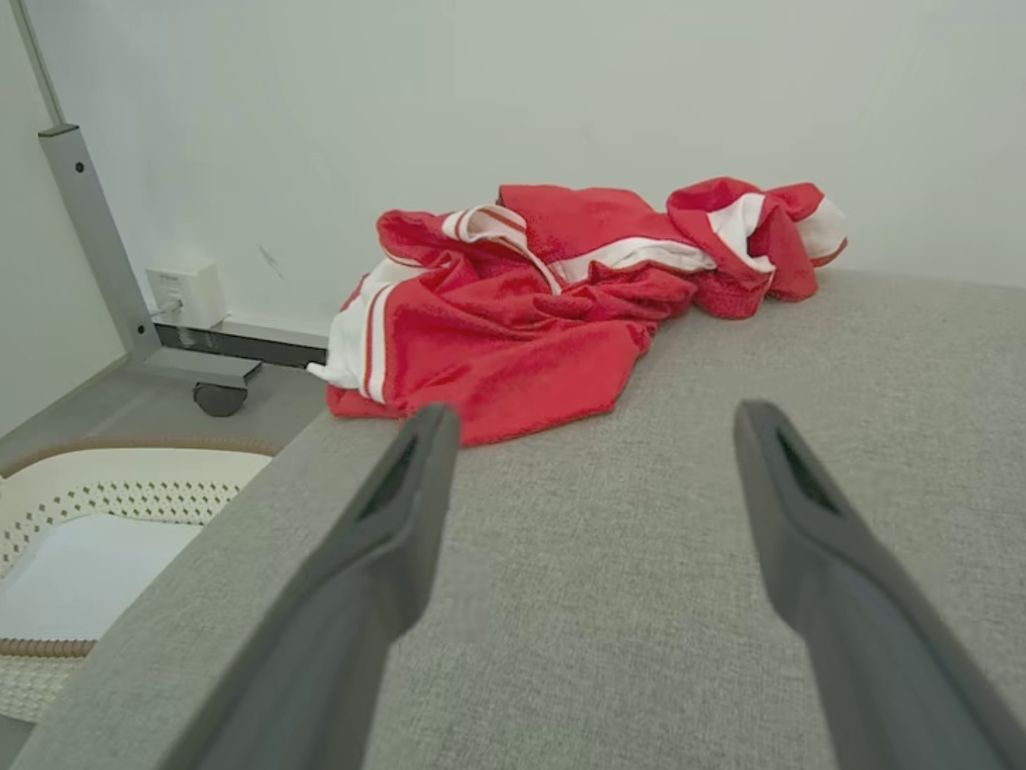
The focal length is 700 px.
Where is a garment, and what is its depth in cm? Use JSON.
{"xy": [519, 294], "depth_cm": 33.6}
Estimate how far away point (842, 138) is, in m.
0.66
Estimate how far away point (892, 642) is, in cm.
6.6
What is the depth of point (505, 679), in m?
0.21
